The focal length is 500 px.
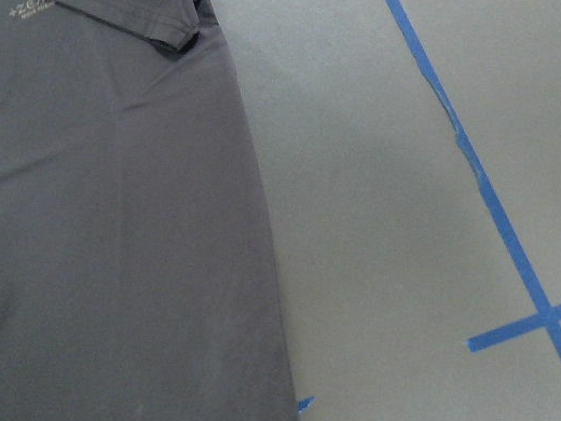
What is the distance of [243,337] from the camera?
35.2 cm

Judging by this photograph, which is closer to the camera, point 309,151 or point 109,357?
point 109,357

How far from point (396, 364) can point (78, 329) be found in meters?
0.231

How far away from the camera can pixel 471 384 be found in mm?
357

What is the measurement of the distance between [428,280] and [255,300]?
0.423ft

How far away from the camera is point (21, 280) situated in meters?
0.366

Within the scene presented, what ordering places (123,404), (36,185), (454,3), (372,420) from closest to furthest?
1. (123,404)
2. (372,420)
3. (36,185)
4. (454,3)

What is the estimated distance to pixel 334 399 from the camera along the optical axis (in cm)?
36.4

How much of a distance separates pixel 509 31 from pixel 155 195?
30.6 cm

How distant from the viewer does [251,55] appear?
1.387ft

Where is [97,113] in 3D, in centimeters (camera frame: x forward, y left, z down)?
(39.3, 14.6, -7.7)

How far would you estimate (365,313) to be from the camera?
373mm

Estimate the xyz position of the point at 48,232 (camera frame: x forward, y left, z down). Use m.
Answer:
(0.373, 0.178, 0.017)

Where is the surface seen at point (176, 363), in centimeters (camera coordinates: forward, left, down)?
(34.3, 7.2, 10.6)

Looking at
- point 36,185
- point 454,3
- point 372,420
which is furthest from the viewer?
point 454,3

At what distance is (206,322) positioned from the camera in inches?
13.90

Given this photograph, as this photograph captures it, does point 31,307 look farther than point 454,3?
No

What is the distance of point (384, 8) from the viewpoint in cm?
41.8

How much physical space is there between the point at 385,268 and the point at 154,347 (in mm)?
178

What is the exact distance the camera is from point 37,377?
34.7 centimetres

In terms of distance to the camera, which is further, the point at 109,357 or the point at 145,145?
the point at 145,145

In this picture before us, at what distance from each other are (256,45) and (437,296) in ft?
0.819

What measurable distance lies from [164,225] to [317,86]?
6.60 inches
